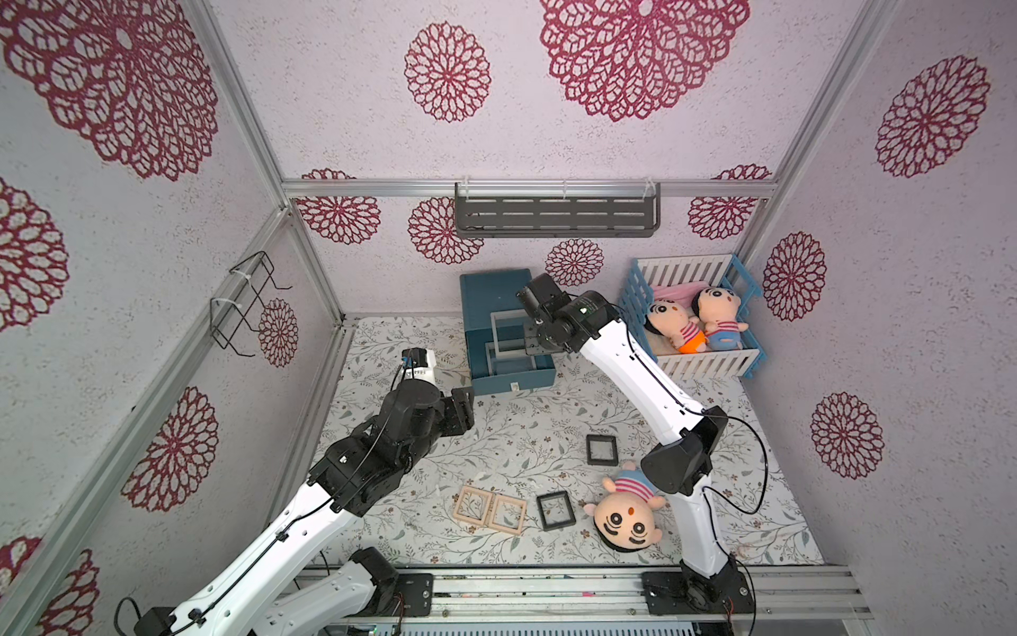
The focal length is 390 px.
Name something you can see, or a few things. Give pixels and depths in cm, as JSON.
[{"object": "plush doll striped hat", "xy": [622, 517], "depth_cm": 76.4}, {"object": "pink crib blanket", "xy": [687, 292], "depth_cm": 114.0}, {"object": "plush doll blue pants", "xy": [717, 307], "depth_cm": 103.9}, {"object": "aluminium front rail", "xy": [463, 597], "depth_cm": 76.6}]
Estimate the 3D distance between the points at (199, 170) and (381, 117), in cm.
36.1
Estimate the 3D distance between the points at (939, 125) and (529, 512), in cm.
97.4
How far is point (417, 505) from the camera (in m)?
0.872
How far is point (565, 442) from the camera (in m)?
0.966
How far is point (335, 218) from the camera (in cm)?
102.5
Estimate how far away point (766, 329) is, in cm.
103.7
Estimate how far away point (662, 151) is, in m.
0.911
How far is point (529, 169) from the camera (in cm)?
93.9
